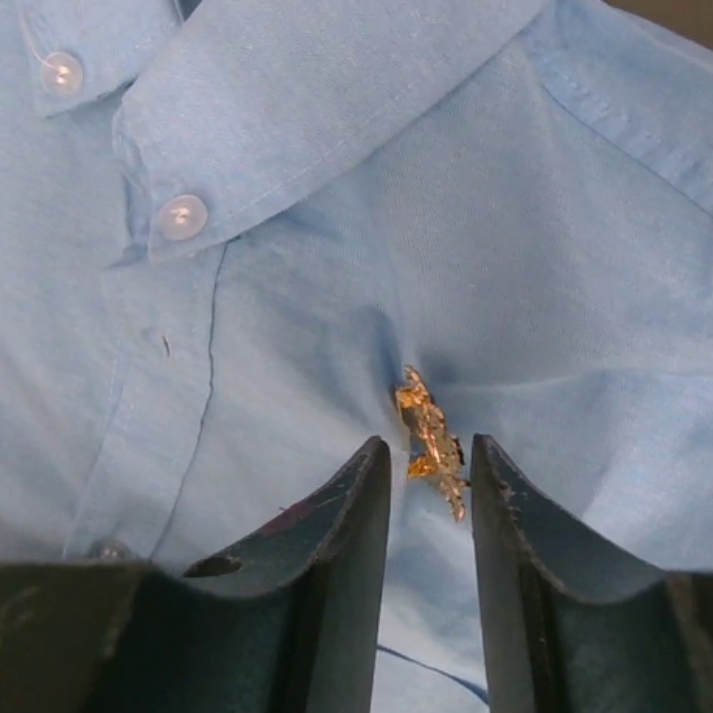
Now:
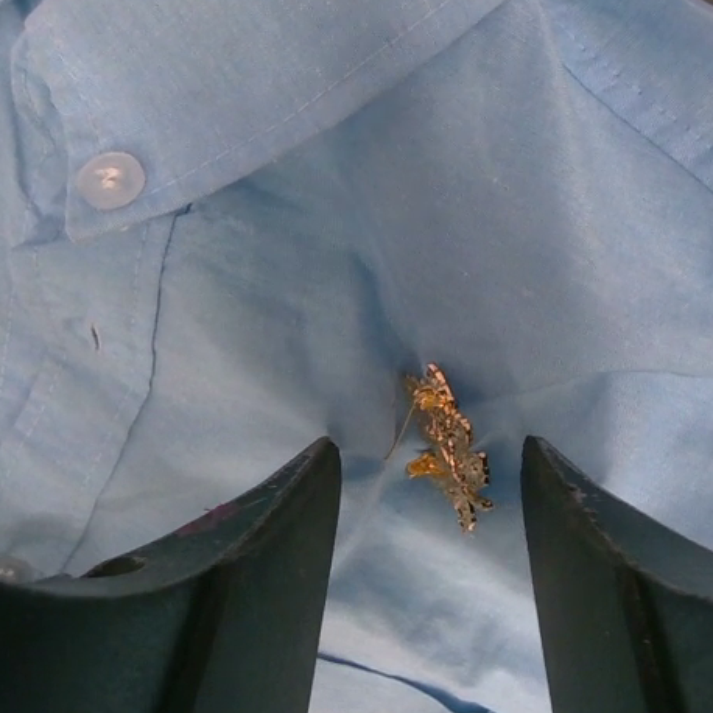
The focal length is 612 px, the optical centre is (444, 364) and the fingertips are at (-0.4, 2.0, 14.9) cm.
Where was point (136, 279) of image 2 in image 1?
[195, 293]
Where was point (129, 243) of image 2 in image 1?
[191, 264]
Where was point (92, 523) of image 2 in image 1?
[179, 503]
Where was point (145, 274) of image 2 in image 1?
[202, 289]
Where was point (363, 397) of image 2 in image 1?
[378, 396]
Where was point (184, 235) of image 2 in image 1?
[234, 258]
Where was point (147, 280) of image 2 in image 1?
[203, 295]
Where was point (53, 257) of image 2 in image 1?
[133, 276]
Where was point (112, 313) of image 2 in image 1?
[178, 323]
